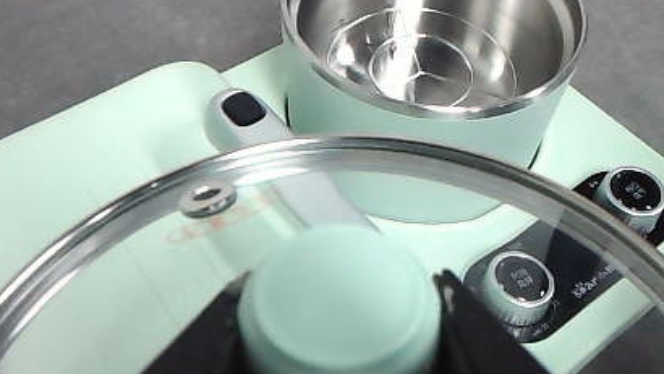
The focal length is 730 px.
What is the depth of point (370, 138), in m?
0.190
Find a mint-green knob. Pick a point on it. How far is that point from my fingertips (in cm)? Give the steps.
Where the fingertips would meet: pixel (346, 300), depth ≈ 12.3 cm
Mint-green knob: pixel (340, 305), depth ≈ 10.4 cm
Forward = object depth - fingertip depth = 10.4 - 12.3 = -1.9 cm
Right of the fingertips ≈ -0.1 cm
Down from the fingertips ≈ -0.4 cm
Distance = sqrt(forward^2 + right^2 + down^2) = sqrt((-1.9)^2 + (-0.1)^2 + (-0.4)^2) = 1.9 cm
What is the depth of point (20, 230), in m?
0.345
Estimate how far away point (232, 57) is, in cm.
54.6
